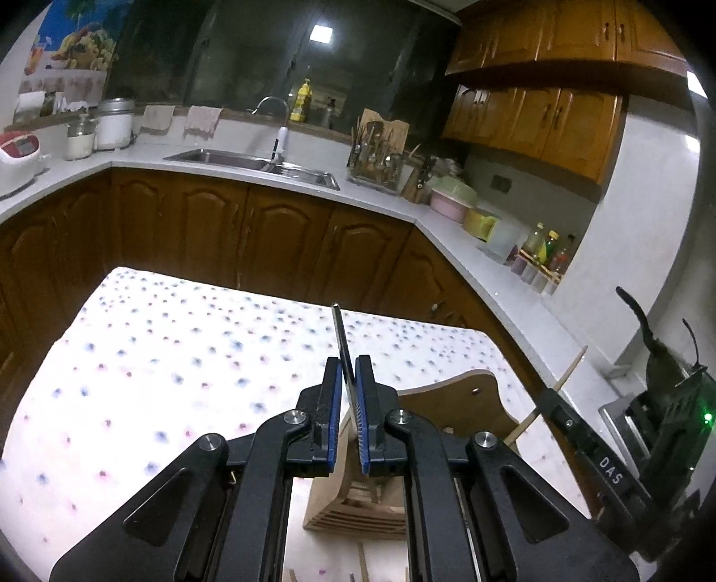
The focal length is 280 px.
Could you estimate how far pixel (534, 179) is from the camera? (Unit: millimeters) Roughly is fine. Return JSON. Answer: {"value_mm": 1078}
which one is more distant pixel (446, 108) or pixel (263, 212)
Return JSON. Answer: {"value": "pixel (446, 108)"}
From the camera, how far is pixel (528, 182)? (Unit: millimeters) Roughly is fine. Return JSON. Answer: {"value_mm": 1116}
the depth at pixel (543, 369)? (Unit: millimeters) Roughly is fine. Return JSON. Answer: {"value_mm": 442}
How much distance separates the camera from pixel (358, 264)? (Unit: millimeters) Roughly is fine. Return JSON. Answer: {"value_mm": 1235}
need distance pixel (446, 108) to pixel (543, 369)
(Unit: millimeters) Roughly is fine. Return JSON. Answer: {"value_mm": 1756}
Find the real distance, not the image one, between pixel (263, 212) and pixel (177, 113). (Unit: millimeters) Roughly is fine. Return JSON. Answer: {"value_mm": 968}
